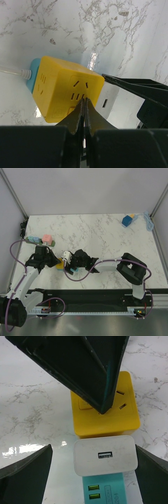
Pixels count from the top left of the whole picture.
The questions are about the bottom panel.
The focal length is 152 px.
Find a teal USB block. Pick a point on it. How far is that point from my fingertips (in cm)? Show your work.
Where the fingertips would meet: at (91, 450), depth ≈ 14.9 cm
Teal USB block: at (105, 500), depth ≈ 17.1 cm
Forward = object depth - fingertip depth = 17.1 - 14.9 = 2.2 cm
Right of the fingertips ≈ 1.6 cm
Down from the fingertips ≈ 6.0 cm
Total distance = √(forward² + right² + down²) = √(2.2² + 1.6² + 6.0²) = 6.6 cm
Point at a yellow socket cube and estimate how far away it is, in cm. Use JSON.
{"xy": [105, 423], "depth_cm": 13.2}
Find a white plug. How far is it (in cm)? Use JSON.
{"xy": [105, 458], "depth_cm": 12.9}
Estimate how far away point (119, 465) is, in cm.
12.8
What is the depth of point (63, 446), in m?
0.214
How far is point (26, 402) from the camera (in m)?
0.228
